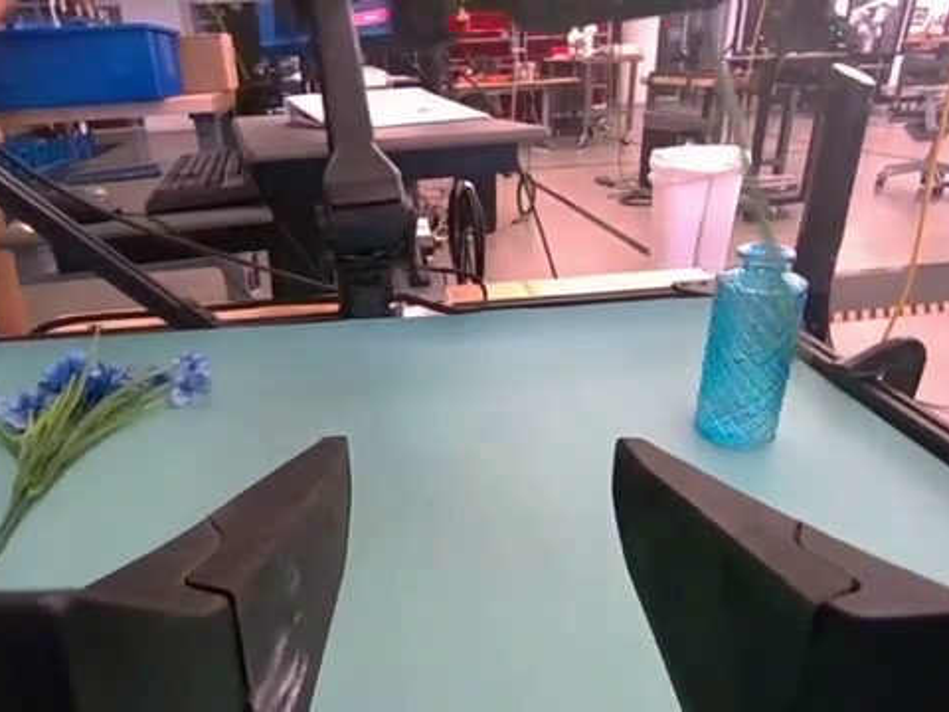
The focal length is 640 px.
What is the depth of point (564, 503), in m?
0.395
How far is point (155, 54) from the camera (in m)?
1.857
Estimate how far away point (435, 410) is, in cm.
49.6
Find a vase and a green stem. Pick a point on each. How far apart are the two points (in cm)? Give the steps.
Vase: pixel (762, 289), depth ≈ 39.8 cm
Green stem: pixel (18, 507), depth ≈ 40.8 cm
Difference in the image plane ≈ 49.1 cm
Depth difference = 40.8 − 39.8 = 1.0 cm
Distance = √(difference in the image plane² + depth difference²) = √(49.1² + 1.0²) = 49.1 cm
